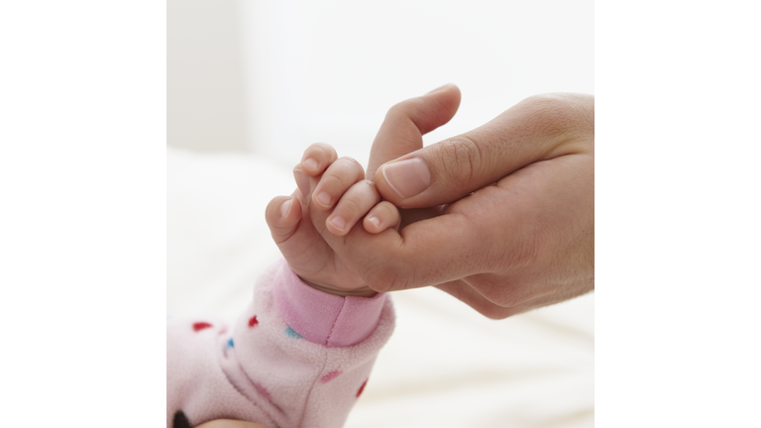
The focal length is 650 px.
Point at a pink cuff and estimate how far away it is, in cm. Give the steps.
Position in the image: (324, 311)
Edge pixels: (273, 292), (374, 329)
Span in the image = √((374 - 273)² + (329 - 292)²) = 108 px
Real span ≈ 4.4 cm
Depth = focal length · real span / span in the image = 650 · 4.4 / 108 = 26.5 cm
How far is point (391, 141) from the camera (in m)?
0.254
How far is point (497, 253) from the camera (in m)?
0.204
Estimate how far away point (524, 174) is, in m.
0.210
